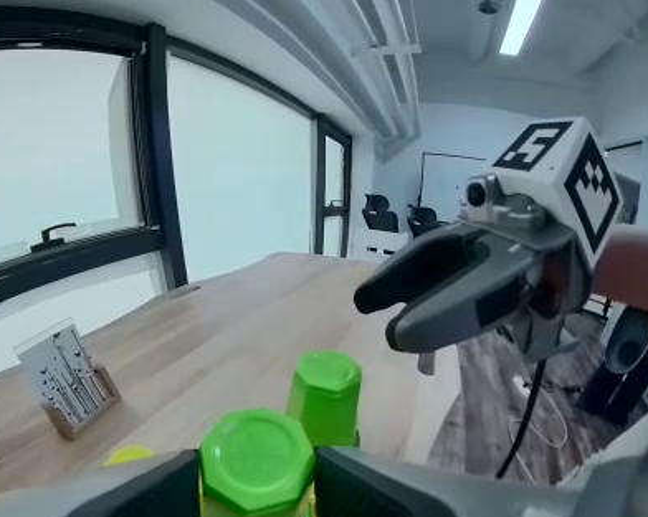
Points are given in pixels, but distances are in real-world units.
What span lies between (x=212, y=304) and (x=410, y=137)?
12.627 ft

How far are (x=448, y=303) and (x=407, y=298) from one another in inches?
2.97

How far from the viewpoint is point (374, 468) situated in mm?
60

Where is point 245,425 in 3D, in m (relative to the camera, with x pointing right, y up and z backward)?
(-0.029, -0.067, -0.083)

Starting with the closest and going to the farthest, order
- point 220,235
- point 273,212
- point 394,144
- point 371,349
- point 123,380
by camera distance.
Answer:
point 123,380 → point 371,349 → point 220,235 → point 273,212 → point 394,144

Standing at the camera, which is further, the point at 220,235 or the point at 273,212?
the point at 273,212

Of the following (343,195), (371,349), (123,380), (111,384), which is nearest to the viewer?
(111,384)

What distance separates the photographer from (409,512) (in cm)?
3.9

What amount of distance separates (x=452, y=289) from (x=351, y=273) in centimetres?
81.6

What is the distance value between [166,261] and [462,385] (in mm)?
1042

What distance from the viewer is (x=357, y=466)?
0.063m

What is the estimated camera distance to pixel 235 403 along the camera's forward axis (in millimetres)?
286

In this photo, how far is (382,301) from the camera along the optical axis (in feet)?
0.668

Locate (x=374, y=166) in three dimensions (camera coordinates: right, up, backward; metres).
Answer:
(0.606, 1.081, -3.059)

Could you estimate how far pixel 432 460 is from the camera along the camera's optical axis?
24.1 cm

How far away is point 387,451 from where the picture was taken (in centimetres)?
24.8

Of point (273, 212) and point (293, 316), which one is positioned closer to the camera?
point (293, 316)

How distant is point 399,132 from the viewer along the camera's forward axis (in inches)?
141.09

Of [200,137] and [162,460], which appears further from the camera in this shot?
[200,137]

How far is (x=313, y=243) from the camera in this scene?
2.427 meters

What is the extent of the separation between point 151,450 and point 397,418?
325 mm

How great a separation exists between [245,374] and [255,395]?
53 millimetres

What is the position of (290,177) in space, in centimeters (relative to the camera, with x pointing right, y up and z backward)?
(-23.6, 62.0, -193.0)
